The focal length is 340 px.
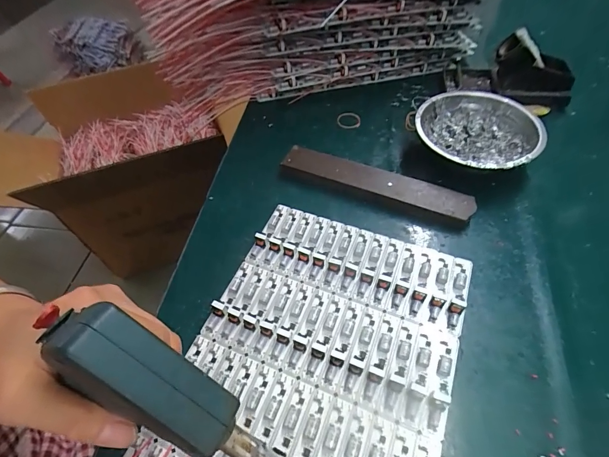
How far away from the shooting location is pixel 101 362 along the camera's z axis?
0.448ft

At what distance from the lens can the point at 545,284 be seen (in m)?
0.289

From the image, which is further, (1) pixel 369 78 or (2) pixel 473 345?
(1) pixel 369 78

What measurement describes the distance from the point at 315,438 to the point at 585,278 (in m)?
0.260

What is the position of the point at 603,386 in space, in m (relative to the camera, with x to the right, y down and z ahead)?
(0.212, 0.112, 0.243)

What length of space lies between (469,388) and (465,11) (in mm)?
436

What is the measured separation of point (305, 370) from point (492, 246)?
204 mm

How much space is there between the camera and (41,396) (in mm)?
169

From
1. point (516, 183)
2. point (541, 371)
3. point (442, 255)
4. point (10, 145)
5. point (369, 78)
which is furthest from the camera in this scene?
point (10, 145)

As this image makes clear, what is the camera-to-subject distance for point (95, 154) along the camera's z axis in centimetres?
104.2

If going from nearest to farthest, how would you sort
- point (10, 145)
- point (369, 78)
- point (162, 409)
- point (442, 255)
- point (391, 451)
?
point (162, 409) → point (391, 451) → point (442, 255) → point (369, 78) → point (10, 145)

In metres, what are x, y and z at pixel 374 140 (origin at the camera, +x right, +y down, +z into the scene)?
(0.085, -0.107, 0.416)

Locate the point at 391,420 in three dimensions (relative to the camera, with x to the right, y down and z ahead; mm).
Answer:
(60, 133, 237)

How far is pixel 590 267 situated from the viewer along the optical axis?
11.68 inches

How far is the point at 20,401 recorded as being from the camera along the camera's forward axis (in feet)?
0.545

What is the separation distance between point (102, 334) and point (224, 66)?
0.439 m

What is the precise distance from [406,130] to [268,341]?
0.296 meters

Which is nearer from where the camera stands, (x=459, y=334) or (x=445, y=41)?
(x=459, y=334)

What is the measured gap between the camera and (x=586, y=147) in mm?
384

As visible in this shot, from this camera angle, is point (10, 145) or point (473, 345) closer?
point (473, 345)

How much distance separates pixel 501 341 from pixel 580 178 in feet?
0.717

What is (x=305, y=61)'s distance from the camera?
1.518ft

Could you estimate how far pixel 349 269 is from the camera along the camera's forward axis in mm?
300
